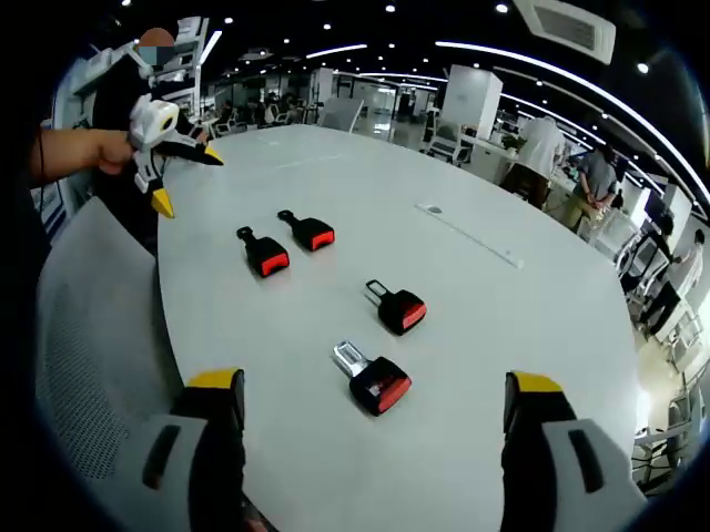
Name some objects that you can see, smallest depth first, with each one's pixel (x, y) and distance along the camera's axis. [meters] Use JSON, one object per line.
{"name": "black seat belt buckle", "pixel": [377, 384], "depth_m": 0.204}
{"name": "black seat belt buckle", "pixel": [401, 311], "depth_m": 0.271}
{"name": "black seat belt buckle", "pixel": [264, 255], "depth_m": 0.316}
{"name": "black seat belt buckle", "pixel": [313, 234], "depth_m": 0.370}
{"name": "white office chair", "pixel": [338, 113], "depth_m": 1.587}
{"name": "white office chair", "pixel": [446, 143], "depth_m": 2.844}
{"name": "white office chair", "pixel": [232, 125], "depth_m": 3.939}
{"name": "white office chair", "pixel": [271, 111], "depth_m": 4.253}
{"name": "white office chair", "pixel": [280, 119], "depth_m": 4.450}

